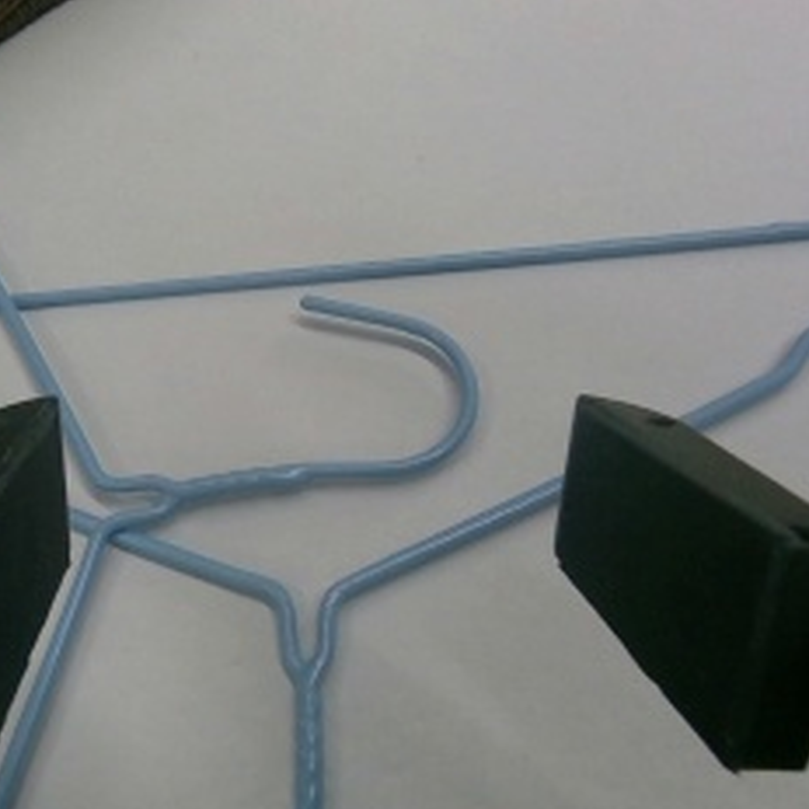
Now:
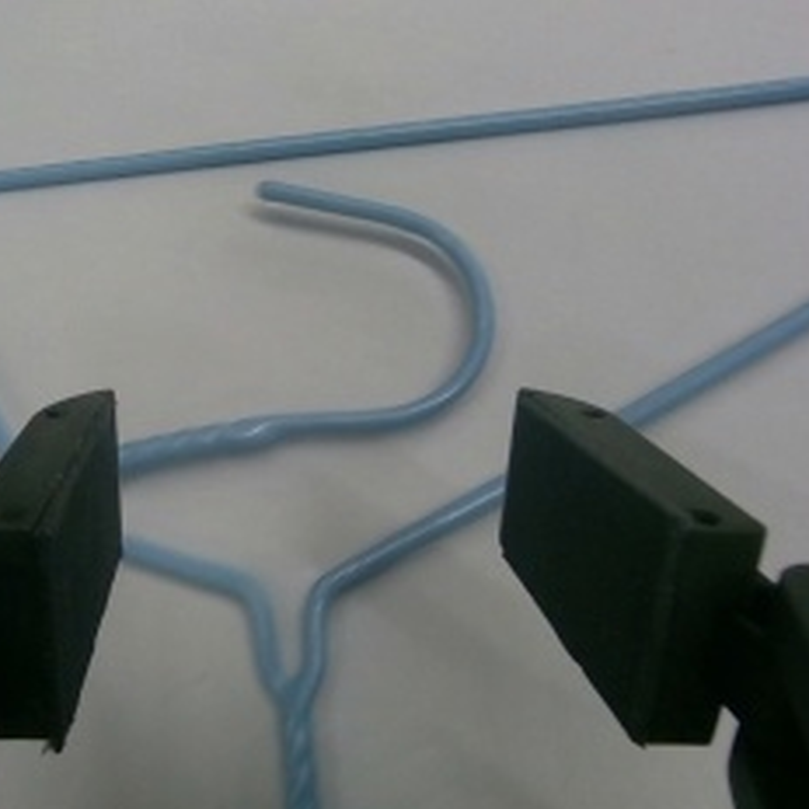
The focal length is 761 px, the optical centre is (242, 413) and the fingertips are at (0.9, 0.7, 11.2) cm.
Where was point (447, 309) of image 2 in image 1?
[443, 392]
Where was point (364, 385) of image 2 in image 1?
[376, 444]
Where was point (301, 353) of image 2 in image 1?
[328, 420]
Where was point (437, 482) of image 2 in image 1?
[430, 518]
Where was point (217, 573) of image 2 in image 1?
[253, 580]
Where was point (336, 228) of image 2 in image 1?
[358, 331]
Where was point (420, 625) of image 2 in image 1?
[413, 625]
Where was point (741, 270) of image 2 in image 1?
[679, 368]
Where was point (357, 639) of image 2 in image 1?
[362, 635]
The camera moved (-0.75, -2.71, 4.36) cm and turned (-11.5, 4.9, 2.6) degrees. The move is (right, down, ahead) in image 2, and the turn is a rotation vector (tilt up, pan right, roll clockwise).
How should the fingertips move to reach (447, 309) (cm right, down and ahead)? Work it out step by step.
In image 1: (443, 392)
Lens distortion: small
Corrected for the turn = (443, 392) rotated by (11.5, -4.9, -2.6) degrees = (374, 230)
Disparity in y = 230 − 309 = -79 px
Pixels from centre = 230 − 413 = -183 px
Depth = (focal length × move down − pixels from centre × move ahead) / disparity = (761 × (-2.71) − (-183) × 4.36) / (-79) = (-2062.31 − (-797.88)) / (-79) = -1264.43 / (-79) = 16.0 cm
Right of the camera = (x − centre x) × depth / focal length = (447 − 242) × 16.0 / 761 = 4.3 cm
Down from the camera = (y − centre y) × depth / focal length = (309 − 413) × 16.0 / 761 = -2.2 cm
From the fingertips = (right, down, depth) − fingertips = (4.3, -2.2, 16.0) − (0.9, 0.7, 11.2) = (3.4, -2.9, 4.8) cm
Between the fingers? no
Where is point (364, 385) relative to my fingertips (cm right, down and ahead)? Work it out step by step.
In image 1: (376, 444)
Lens distortion: small
Corrected for the turn = (376, 444) rotated by (11.5, -4.9, -2.6) degrees = (309, 286)
Disparity in y = 286 − 385 = -99 px
Pixels from centre = 286 − 413 = -127 px
Depth = (focal length × move down − pixels from centre × move ahead) / disparity = (761 × (-2.71) − (-127) × 4.36) / (-99) = (-2062.31 − (-553.72)) / (-99) = -1508.59 / (-99) = 15.2 cm
Right of the camera = (x − centre x) × depth / focal length = (364 − 242) × 15.2 / 761 = 2.4 cm
Down from the camera = (y − centre y) × depth / focal length = (385 − 413) × 15.2 / 761 = -0.6 cm
From the fingertips = (right, down, depth) − fingertips = (2.4, -0.6, 15.2) − (0.9, 0.7, 11.2) = (1.5, -1.3, 4.0) cm
Between the fingers? no
